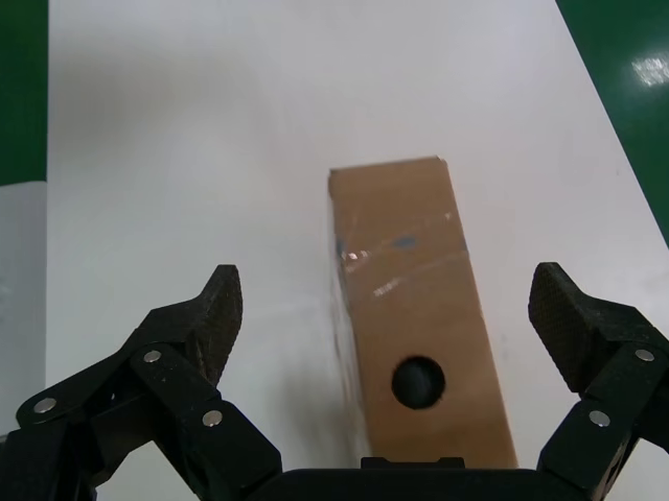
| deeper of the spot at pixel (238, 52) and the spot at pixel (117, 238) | the spot at pixel (238, 52) |
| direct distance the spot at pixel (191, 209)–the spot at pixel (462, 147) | 11 inches |
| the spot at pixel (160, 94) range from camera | 20 inches |
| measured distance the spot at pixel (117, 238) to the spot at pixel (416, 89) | 14 inches |
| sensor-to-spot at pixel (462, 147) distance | 19 inches |
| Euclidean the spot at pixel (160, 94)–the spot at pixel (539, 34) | 17 inches |
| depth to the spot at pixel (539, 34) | 21 inches |
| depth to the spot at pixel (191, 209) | 18 inches |
